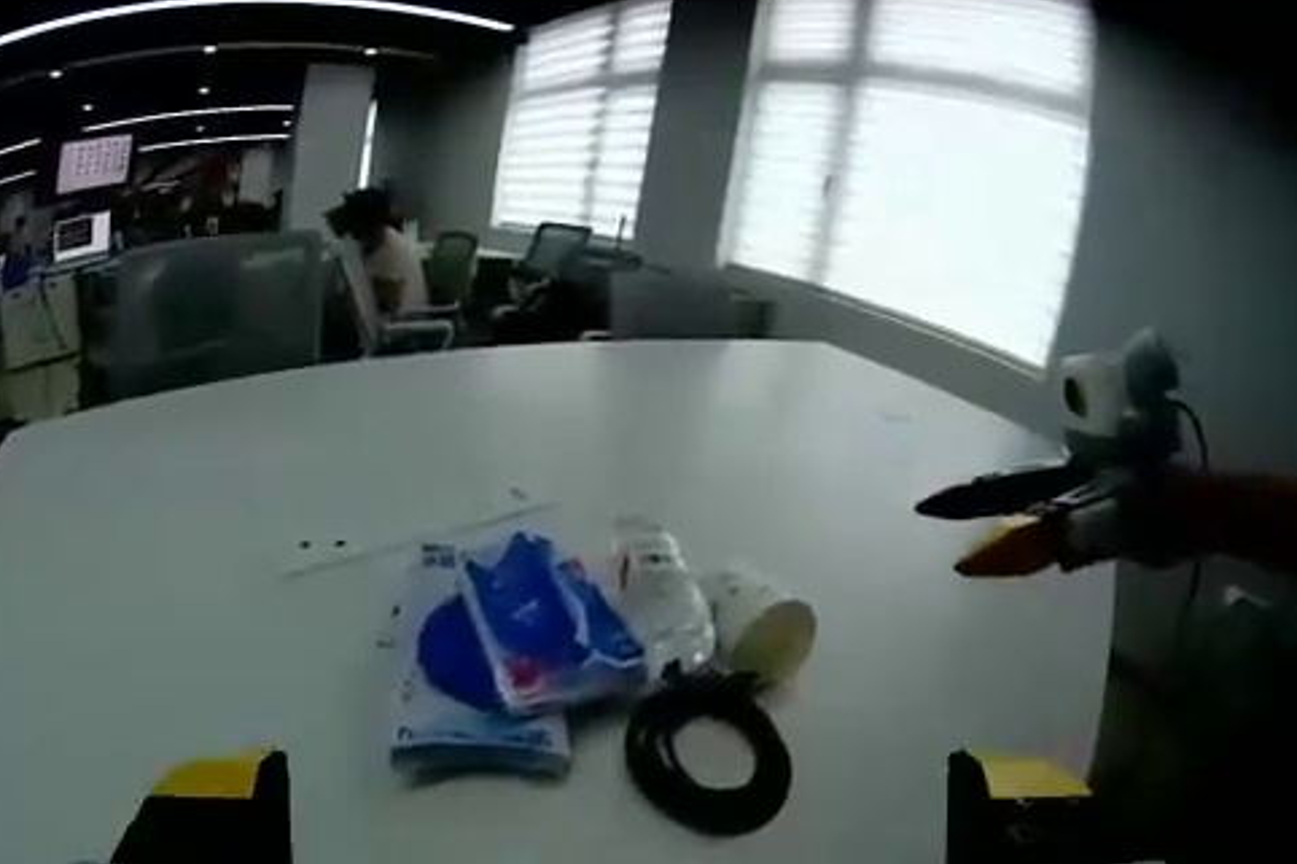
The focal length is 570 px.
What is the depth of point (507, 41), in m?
3.701
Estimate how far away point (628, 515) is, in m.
0.570
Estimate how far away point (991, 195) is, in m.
1.795
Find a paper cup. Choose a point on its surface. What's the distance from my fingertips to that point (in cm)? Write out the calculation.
Where the fingertips would meet: pixel (639, 713), depth: about 12.4 cm
Paper cup: pixel (762, 623), depth: about 38.9 cm
Forward = object depth - fingertip depth = 38.9 - 12.4 = 26.5 cm
Right of the fingertips: about 8.1 cm
Down from the fingertips: about 4.0 cm
Total distance = sqrt(forward^2 + right^2 + down^2) = sqrt(26.5^2 + 8.1^2 + 4.0^2) = 28.0 cm
